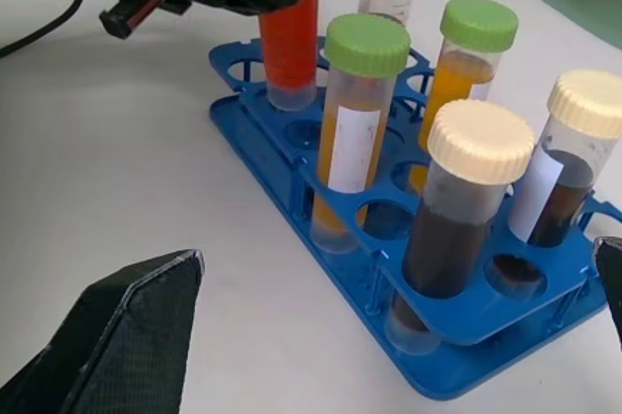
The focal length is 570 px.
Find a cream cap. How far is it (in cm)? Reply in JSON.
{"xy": [480, 142], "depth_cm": 17.8}
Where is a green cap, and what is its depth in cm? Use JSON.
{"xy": [475, 23], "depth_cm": 24.6}
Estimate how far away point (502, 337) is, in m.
0.266
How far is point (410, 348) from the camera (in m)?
0.251
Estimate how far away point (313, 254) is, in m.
0.291
